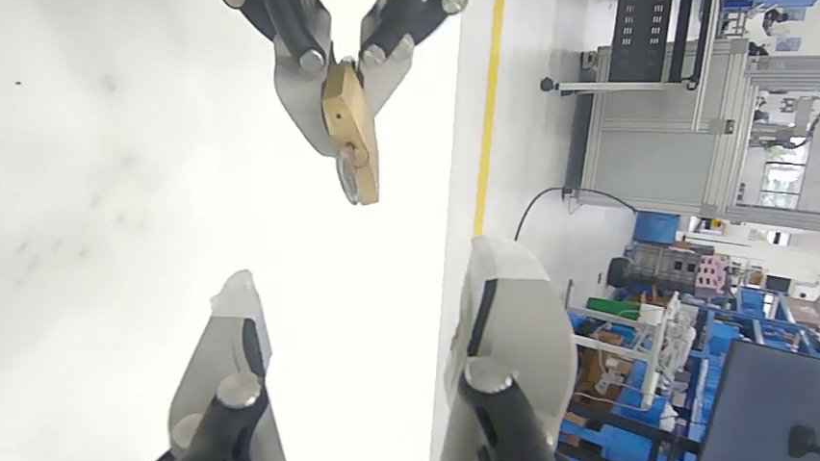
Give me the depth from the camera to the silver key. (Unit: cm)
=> about 19.0cm
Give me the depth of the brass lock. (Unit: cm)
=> about 16.6cm
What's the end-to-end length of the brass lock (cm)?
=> about 5.7cm
